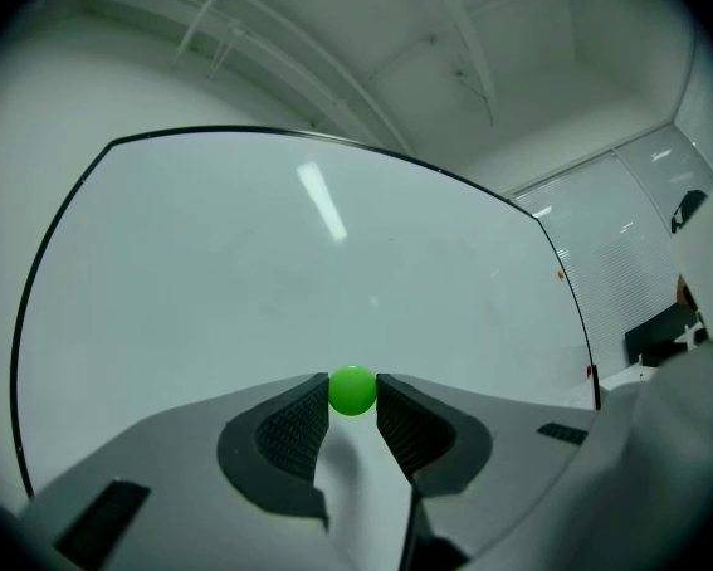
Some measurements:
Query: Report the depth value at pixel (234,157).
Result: About 18.0 centimetres.
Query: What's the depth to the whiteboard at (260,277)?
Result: About 14.0 centimetres.
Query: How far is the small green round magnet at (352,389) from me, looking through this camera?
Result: About 9.9 centimetres.
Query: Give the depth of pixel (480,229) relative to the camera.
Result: About 30.9 centimetres.
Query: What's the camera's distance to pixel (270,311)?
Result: About 13.3 centimetres.
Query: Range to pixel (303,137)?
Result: About 24.2 centimetres.
